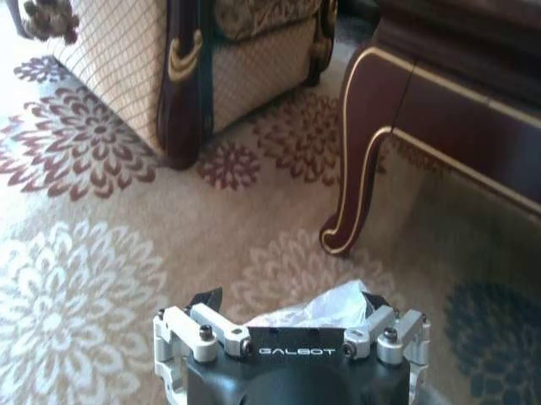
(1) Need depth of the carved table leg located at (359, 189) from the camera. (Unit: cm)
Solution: About 62.7 cm.
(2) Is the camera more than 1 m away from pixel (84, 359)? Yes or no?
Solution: No.
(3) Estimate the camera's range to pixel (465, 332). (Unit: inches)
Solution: The camera is 26.1 in from pixel (465, 332).
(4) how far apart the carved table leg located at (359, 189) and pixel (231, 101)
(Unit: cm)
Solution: The distance is about 52.6 cm.
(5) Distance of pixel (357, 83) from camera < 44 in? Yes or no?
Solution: Yes.
